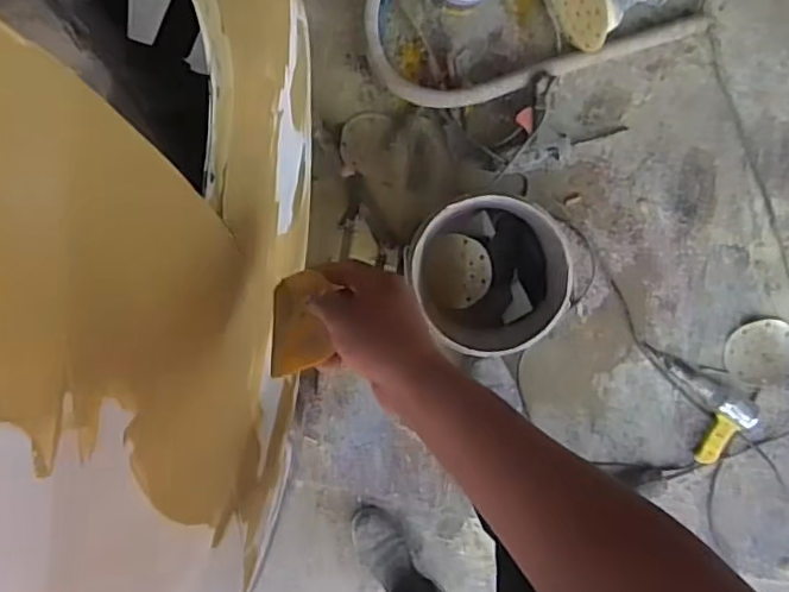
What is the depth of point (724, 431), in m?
1.288
